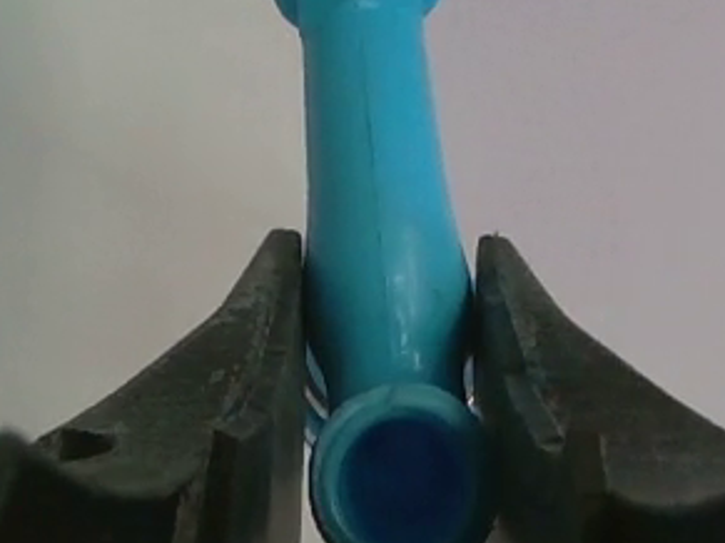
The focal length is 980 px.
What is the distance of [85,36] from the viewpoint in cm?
48.8

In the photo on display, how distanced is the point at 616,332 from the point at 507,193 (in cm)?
15.7

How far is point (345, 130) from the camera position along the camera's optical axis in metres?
0.133

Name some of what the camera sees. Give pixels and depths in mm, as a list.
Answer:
- bright blue plastic tap (364, 110): 133 mm

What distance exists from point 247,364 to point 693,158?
0.756 metres

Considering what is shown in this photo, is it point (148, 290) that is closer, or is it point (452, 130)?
point (148, 290)

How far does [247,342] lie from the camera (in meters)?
0.103

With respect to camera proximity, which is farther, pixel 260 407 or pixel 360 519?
pixel 360 519

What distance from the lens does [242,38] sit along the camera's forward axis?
63.5cm

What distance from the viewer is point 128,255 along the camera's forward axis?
495mm

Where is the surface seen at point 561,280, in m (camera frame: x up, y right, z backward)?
(-0.007, 0.167, -0.817)

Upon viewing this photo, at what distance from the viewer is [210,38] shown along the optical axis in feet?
1.961

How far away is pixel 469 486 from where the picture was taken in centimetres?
11.2

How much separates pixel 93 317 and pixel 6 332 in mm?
55

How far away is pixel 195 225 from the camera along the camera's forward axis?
553 millimetres

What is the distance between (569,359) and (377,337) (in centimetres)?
3.0

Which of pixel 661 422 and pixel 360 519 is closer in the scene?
pixel 661 422

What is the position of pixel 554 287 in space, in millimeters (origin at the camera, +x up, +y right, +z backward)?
(-13, 161, -818)
